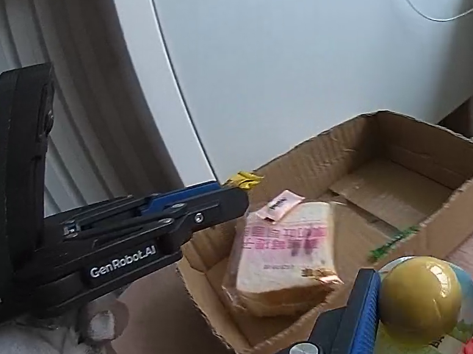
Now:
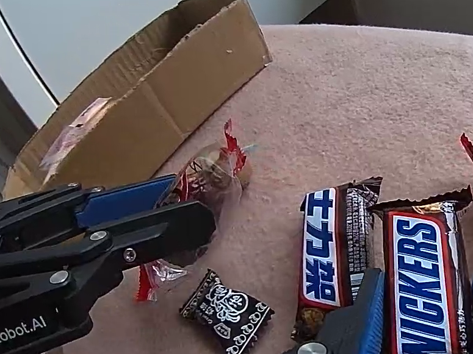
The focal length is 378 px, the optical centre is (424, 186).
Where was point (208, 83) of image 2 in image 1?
[457, 230]
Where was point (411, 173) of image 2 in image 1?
out of view
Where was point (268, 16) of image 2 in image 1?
hidden
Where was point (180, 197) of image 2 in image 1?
moved
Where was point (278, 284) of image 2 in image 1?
out of view
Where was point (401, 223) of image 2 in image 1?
out of view
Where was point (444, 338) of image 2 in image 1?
out of view
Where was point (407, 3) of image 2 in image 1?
out of view
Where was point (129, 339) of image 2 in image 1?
out of view
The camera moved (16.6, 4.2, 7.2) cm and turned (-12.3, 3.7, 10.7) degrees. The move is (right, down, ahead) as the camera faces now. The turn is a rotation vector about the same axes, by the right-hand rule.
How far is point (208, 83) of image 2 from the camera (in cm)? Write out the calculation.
Match in image 1: (457, 230)
Lens distortion: too large to triangulate
Depth by eye ≈ 23.7 cm
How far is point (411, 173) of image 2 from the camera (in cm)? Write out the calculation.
Match in image 1: out of view, so can't triangulate
Depth by eye ≈ 18.6 cm
